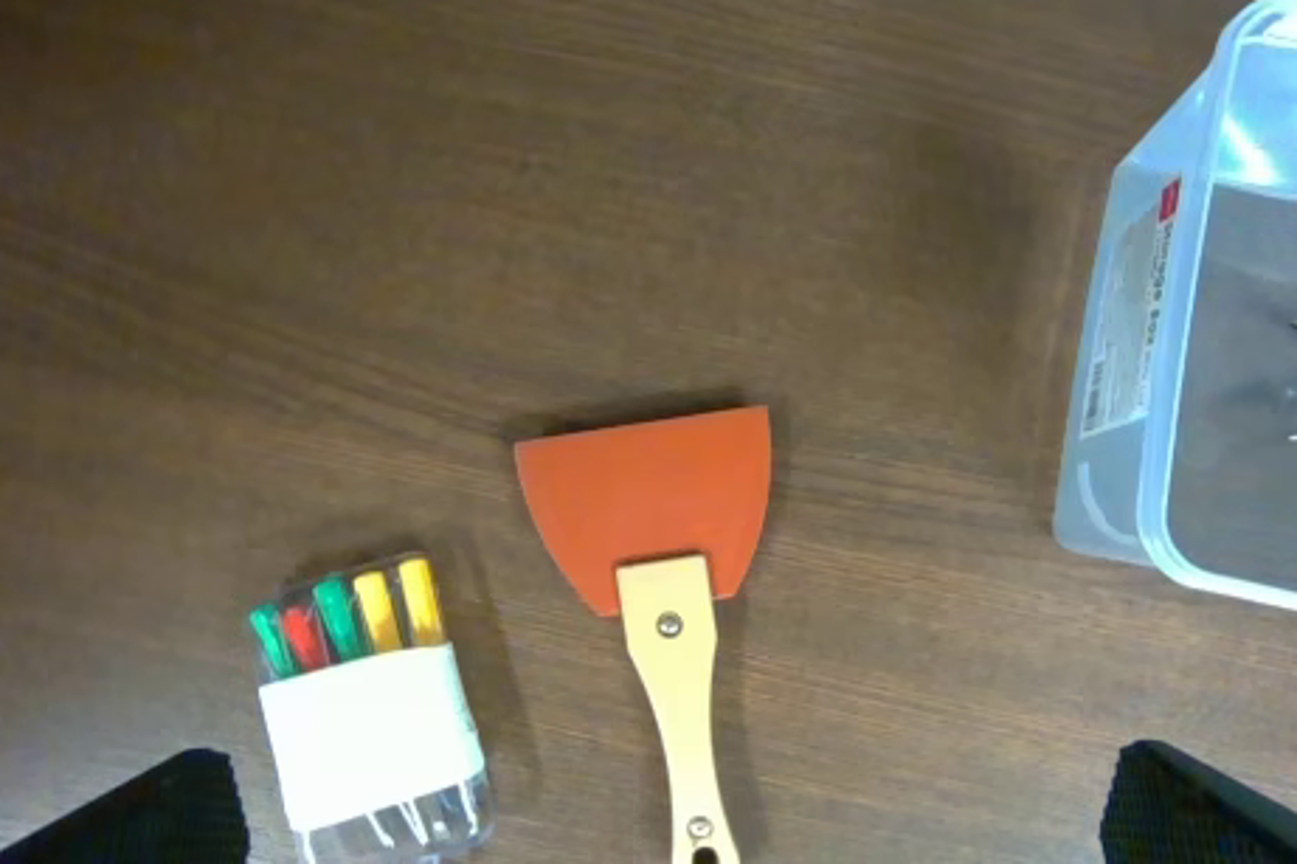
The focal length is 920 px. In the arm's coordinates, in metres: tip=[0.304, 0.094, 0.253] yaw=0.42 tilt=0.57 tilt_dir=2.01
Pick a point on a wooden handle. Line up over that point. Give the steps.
Wooden handle: pixel (668, 606)
Where the gripper would land: (684, 635)
Offset right in the image ≈ -0.006 m
Offset up in the image ≈ 0.010 m
Image right, in the arm's axes = (cos(yaw), sin(yaw)) = (cos(0.42), sin(0.42)) = (0.913, 0.408)
Image up, in the arm's axes = (-sin(yaw), cos(yaw)) = (-0.408, 0.913)
Move = offset right · image right + offset up · image up = -0.006 · (0.913, 0.408) + 0.010 · (-0.408, 0.913) = (-0.010, 0.007) m
New position = tip + move = (0.304, 0.094) + (-0.010, 0.007) = (0.294, 0.101) m
Length of the move = √((-0.010)² + 0.007²) = 0.012 m
Lined up to begin with (within 0.02 m)? 0.012 < 0.02, so yes
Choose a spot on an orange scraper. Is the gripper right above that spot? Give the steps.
Orange scraper: pixel (651, 488)
Where the gripper would land: (684, 635)
Offset right in the image ≈ -0.014 m
Offset up in the image ≈ 0.055 m
Image right, in the arm's axes = (cos(yaw), sin(yaw)) = (cos(0.42), sin(0.42)) = (0.913, 0.408)
Image up, in the arm's axes = (-sin(yaw), cos(yaw)) = (-0.408, 0.913)
Move = offset right · image right + offset up · image up = -0.014 · (0.913, 0.408) + 0.055 · (-0.408, 0.913) = (-0.035, 0.045) m
New position = tip + move = (0.304, 0.094) + (-0.035, 0.045) = (0.269, 0.139) m
Length of the move = √((-0.035)² + 0.045²) = 0.057 m
Lined up (within 0.02 m)? 0.057 ≥ 0.02, so no
